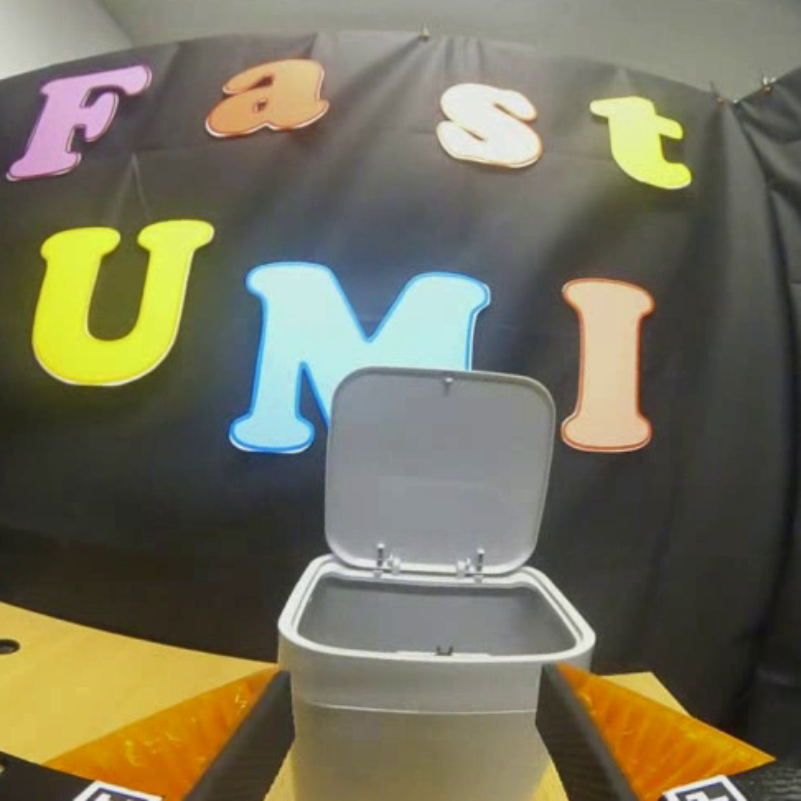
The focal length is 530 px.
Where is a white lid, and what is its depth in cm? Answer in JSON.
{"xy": [442, 434], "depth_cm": 42.9}
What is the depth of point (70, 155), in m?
0.611
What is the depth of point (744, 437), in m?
0.788
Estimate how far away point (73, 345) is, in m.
0.646
